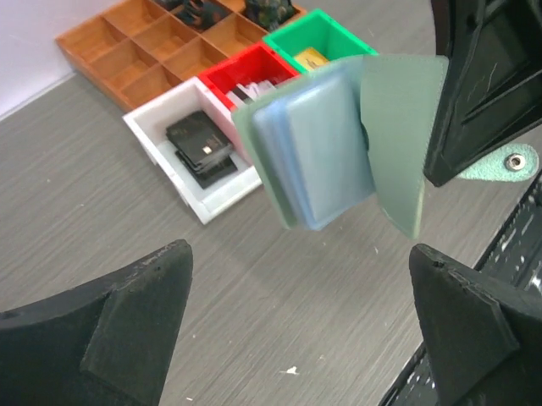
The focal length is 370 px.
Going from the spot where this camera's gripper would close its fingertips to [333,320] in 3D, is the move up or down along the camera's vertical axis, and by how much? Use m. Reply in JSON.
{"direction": "down", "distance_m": 0.129}

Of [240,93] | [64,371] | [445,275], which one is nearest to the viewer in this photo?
[64,371]

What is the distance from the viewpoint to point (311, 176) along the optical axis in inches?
9.91

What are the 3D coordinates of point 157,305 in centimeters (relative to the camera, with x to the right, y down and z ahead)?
(-3.5, 3.2, 11.8)

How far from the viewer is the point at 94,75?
604 mm

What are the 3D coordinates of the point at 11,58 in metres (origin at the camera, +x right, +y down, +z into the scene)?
(-0.406, -0.227, 0.613)

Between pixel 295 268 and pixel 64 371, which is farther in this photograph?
pixel 295 268

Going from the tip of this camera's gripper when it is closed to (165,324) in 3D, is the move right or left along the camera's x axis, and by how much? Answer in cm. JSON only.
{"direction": "left", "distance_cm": 4.6}

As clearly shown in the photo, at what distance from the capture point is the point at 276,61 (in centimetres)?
55.6

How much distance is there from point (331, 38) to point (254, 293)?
16.94 inches

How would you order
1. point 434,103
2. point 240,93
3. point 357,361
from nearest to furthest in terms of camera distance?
point 434,103 → point 357,361 → point 240,93

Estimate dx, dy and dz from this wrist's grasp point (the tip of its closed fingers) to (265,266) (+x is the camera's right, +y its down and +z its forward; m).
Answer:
(-0.018, 0.065, 0.343)

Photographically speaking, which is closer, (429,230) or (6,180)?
(429,230)

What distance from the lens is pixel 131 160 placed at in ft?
1.899

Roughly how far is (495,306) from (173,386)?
0.435m

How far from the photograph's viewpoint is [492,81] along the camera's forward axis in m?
0.172

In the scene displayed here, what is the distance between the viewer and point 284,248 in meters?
0.500

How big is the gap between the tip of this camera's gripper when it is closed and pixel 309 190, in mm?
110

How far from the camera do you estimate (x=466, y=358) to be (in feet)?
0.302

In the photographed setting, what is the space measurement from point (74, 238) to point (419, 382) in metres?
0.486

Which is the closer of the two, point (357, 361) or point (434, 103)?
point (434, 103)

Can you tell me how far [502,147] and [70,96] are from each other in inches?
26.20

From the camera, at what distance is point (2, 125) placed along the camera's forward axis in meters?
0.624

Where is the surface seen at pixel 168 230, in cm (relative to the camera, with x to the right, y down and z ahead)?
(-14.0, 3.8, 52.3)

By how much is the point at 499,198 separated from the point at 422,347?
0.254 metres

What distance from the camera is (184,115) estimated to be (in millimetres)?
573
